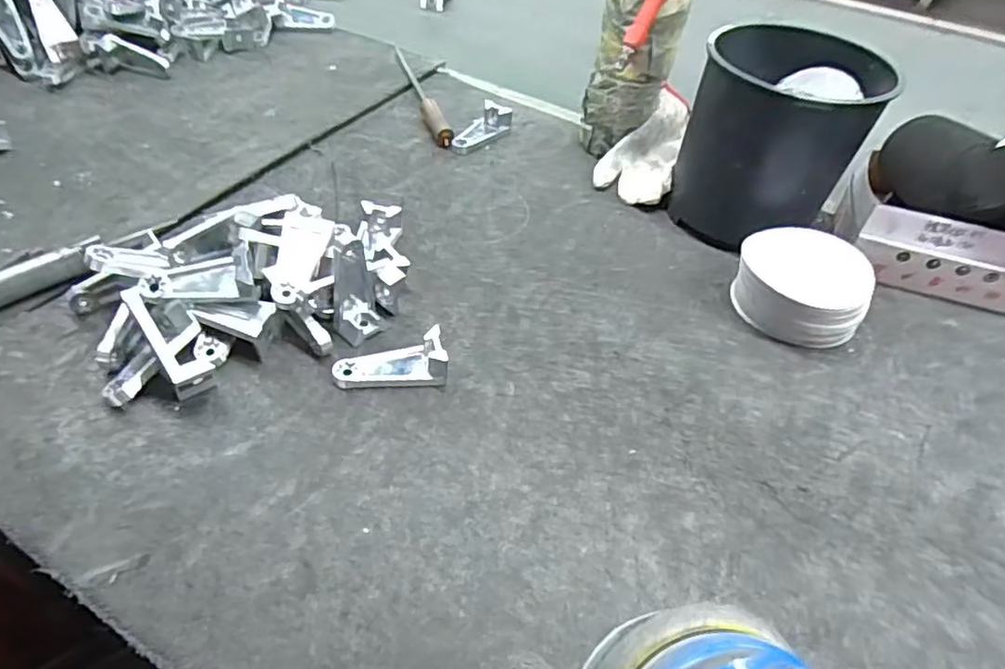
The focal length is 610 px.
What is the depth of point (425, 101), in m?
0.856
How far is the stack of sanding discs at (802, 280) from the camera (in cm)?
60.0
